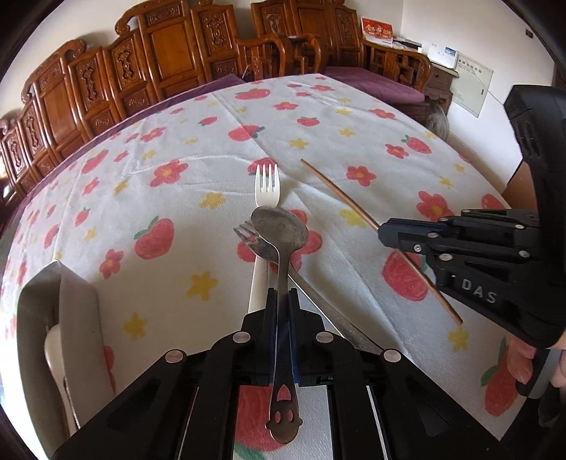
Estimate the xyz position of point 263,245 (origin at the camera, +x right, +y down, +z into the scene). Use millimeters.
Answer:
(-15, 3, 164)

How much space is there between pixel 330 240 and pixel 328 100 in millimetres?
335

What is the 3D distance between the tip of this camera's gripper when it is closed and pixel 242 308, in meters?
0.040

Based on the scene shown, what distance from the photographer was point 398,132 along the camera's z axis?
0.959 feet

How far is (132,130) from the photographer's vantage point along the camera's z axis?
0.368m

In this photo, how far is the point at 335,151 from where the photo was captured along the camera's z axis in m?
0.255

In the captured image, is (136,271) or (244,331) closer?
(244,331)

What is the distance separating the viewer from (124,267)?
0.174m

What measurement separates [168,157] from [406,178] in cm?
32.7

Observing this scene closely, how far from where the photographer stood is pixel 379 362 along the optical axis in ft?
0.211

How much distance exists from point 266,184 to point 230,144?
11.8 cm

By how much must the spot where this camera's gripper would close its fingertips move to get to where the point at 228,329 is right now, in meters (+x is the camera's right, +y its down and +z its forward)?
(-0.039, 0.029, 0.014)

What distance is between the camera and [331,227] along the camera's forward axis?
0.623ft

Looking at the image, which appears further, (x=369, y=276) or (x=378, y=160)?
(x=378, y=160)

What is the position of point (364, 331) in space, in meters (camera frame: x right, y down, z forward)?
(0.059, 0.065, 0.139)

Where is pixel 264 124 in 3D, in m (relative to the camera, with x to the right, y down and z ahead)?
(-0.028, -0.182, 0.304)

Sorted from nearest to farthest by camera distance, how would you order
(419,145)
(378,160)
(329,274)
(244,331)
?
(244,331), (329,274), (378,160), (419,145)

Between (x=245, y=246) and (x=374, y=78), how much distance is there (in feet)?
3.774

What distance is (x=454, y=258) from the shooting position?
0.082 metres

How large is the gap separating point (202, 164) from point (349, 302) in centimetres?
23.1

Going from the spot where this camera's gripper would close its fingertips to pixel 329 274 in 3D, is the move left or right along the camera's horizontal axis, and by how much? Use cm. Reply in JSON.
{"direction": "right", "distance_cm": 3.6}

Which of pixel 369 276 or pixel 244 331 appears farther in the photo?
pixel 369 276

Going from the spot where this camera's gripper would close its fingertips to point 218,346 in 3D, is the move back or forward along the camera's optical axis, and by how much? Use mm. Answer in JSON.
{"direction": "back", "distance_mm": 58}

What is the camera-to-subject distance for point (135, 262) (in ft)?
0.582

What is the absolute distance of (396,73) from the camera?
2.739ft

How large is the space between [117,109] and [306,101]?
1.034m

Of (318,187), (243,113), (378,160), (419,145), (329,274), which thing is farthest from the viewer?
(243,113)
